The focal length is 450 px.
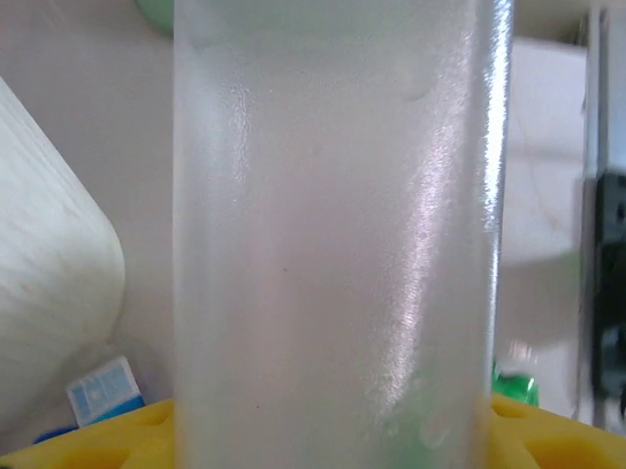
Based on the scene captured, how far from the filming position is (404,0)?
0.075 meters

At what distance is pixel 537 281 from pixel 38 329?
354 mm

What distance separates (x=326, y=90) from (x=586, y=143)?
0.431 meters

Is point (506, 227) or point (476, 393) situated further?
point (506, 227)

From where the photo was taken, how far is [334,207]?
7.1 centimetres

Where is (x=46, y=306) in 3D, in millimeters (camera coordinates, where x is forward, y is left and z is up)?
(259, 153, -41)

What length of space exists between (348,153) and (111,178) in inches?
15.29

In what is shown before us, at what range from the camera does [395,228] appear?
7.1cm

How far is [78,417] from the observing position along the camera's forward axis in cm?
27.5

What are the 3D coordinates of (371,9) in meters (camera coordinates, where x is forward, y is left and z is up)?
(0.075, -0.010, 0.037)

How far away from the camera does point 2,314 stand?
8.95 inches

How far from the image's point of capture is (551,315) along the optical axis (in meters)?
0.347

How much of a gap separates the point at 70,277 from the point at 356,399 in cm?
26.3

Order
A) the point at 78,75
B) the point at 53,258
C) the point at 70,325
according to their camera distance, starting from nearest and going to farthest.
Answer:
the point at 53,258
the point at 70,325
the point at 78,75

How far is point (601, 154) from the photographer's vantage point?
16.18 inches

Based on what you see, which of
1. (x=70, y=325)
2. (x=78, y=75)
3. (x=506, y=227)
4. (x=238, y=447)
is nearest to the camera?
(x=238, y=447)

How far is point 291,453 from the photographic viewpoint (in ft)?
0.219

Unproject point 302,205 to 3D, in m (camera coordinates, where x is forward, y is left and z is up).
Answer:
(0.071, 0.002, 0.005)

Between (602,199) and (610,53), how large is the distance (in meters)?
0.191

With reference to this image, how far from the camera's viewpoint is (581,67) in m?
0.458

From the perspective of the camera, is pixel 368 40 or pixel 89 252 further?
pixel 89 252

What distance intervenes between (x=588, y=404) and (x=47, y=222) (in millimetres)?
377

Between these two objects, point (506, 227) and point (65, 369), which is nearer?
point (65, 369)
